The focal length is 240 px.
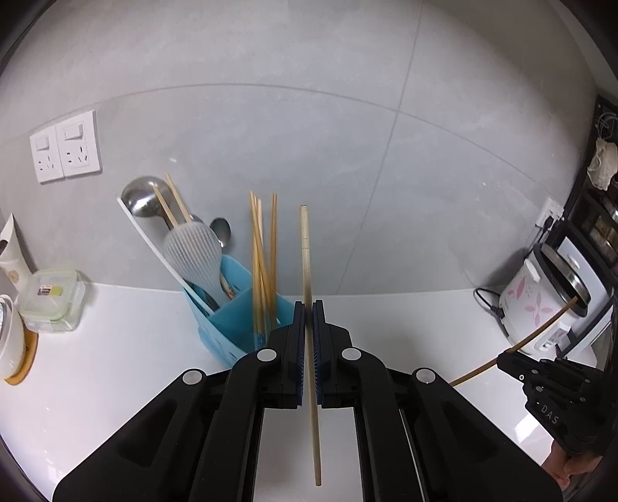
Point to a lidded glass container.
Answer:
(51, 301)

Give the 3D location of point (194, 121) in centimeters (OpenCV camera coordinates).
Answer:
(-12.7, -15.1, 21.9)

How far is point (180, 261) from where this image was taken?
24.0 centimetres

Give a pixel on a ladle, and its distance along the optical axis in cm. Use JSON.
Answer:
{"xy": [141, 198], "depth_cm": 20.8}

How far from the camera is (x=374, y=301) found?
1.521 feet

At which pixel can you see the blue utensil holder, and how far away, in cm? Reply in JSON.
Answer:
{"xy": [239, 328], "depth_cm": 28.2}

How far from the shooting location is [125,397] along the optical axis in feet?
0.741

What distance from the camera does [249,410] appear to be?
54 mm

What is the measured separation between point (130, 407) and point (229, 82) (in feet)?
1.453

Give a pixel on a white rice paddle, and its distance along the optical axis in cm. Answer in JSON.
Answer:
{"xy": [194, 251], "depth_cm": 24.4}

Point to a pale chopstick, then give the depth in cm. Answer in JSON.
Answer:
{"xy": [307, 255], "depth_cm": 14.3}

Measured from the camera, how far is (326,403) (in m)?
0.066

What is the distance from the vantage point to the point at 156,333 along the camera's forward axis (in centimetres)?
32.4

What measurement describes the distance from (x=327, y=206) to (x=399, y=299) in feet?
0.926

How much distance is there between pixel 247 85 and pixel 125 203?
0.184 meters

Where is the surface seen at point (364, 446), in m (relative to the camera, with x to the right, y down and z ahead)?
(0.016, 0.052, 0.047)

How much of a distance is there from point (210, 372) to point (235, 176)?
278mm

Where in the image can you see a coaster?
(29, 358)

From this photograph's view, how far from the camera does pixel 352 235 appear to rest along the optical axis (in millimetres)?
362

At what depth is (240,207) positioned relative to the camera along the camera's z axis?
0.305 metres

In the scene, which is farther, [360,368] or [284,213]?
[284,213]

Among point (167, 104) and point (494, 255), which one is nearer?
point (167, 104)

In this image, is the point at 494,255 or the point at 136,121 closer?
the point at 136,121
